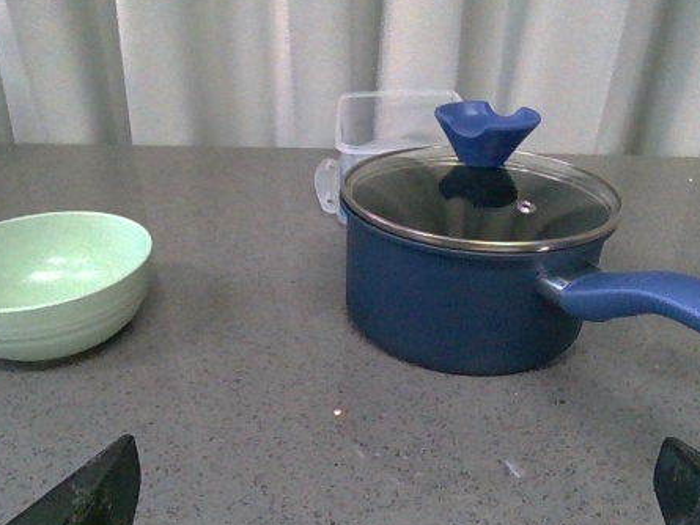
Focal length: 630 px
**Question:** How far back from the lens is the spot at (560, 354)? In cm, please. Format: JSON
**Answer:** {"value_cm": 39.0}

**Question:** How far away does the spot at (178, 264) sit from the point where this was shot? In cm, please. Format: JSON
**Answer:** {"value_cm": 49.6}

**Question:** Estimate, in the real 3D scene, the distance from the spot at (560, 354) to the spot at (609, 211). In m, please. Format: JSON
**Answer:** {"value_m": 0.092}

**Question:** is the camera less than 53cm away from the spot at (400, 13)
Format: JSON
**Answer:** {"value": false}

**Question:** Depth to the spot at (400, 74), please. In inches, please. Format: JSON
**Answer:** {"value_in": 28.7}

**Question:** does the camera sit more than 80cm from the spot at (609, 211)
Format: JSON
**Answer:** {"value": false}

